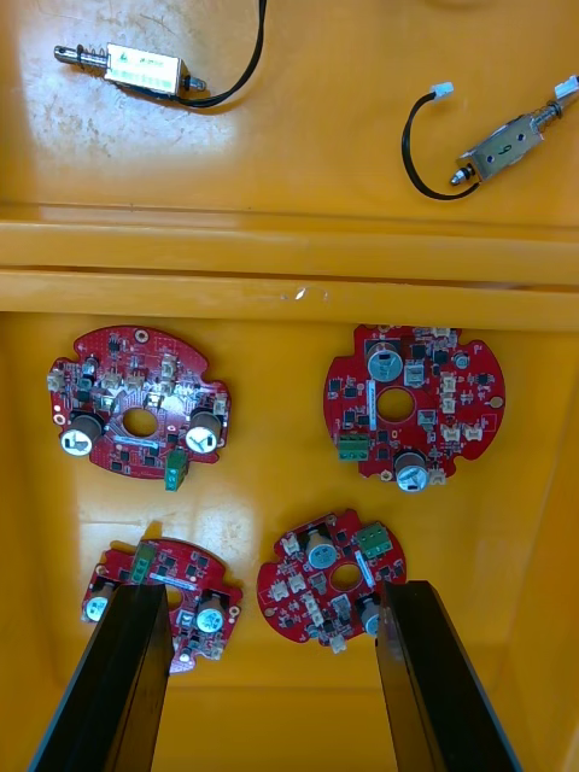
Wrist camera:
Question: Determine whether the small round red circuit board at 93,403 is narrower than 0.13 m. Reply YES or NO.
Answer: YES

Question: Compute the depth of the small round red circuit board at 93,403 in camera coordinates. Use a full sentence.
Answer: The small round red circuit board at 93,403 has a depth from the camera of 0.241 m.

